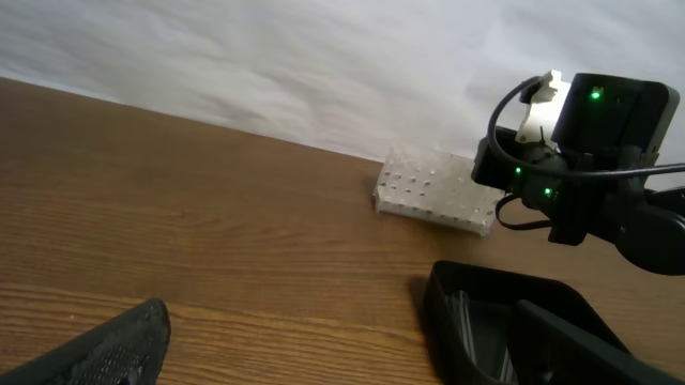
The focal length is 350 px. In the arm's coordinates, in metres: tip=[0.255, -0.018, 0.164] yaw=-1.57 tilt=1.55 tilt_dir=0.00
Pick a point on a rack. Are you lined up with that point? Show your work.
Rack: at (429, 191)
Where the gripper would land if it went straight down: below the picture
Gap right in the picture ≈ 0.151 m
Gap up in the picture ≈ 0.385 m
Picture right, in the arm's axes = (cos(yaw), sin(yaw)) = (cos(-1.57), sin(-1.57)) = (0.001, -1.000)
Picture up, in the arm's axes = (-sin(yaw), cos(yaw)) = (1.000, 0.001)
Move = gap right · picture right + gap up · picture up = 0.151 · (0.001, -1.000) + 0.385 · (1.000, 0.001) = (0.385, -0.151) m
New position = tip + move = (0.255, -0.018) + (0.385, -0.151) = (0.640, -0.169) m
Distance to move = √(0.385² + (-0.151)²) = 0.414 m
Lined up (within 0.02 m)? 0.414 ≥ 0.02, so no
